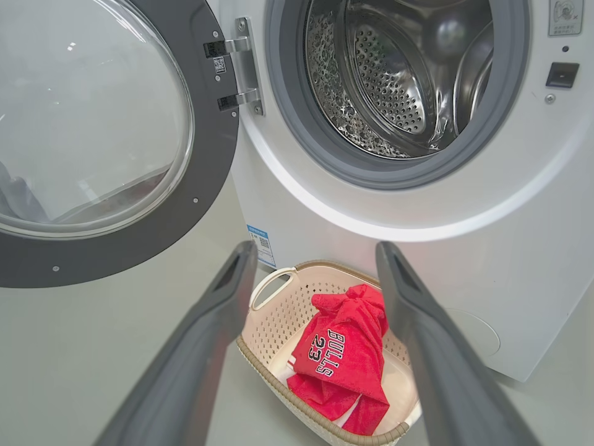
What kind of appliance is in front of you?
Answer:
A front-loading washing machine
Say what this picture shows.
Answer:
It shows a laundry basket with red clothing in it, sitting below an open front-loading washing machine.
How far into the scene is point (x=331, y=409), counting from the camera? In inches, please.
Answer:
15
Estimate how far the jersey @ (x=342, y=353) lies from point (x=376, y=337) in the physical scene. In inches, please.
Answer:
2
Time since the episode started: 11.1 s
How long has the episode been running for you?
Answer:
11.1 seconds
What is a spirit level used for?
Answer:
It is used to check whether a surface is perfectly horizontal or vertical.
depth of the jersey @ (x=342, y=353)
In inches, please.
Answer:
15
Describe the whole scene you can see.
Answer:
A white front-loading washer stands with its round door swung open to the left, showing a shiny, perforated metal drum. Below it, a pale basket holding a red garment sits on a plain light floor. Two dark gripper fingers reach in from the bottom of the view.
